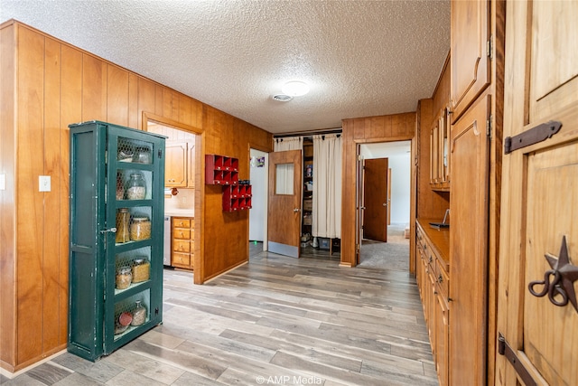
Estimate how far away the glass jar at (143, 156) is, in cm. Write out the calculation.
Edges: (132, 155), (151, 155)
True size ≈ 16.5 cm
Apparent size = 151 - 132 = 19 px
Focal length ≈ 270 px
Distance = focal length × true size / apparent size = 270 × 16.5 / 19 = 234.5 cm
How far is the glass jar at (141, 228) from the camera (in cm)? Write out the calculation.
Edges: (140, 216), (140, 240)
True size ≈ 21.2 cm
Apparent size = 240 - 216 = 24 px
Distance = focal length × true size / apparent size = 270 × 21.2 / 24 = 238.5 cm
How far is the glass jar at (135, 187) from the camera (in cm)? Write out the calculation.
Edges: (135, 172), (135, 199)
True size ≈ 24.0 cm
Apparent size = 199 - 172 = 27 px
Distance = focal length × true size / apparent size = 270 × 24.0 / 27 = 240.0 cm
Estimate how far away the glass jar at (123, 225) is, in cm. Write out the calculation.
Edges: (123, 208), (122, 243)
True size ≈ 29.2 cm
Apparent size = √((123 - 122)² + (243 - 208)²) = 35 px
Distance = focal length × true size / apparent size = 270 × 29.2 / 35 = 225.3 cm
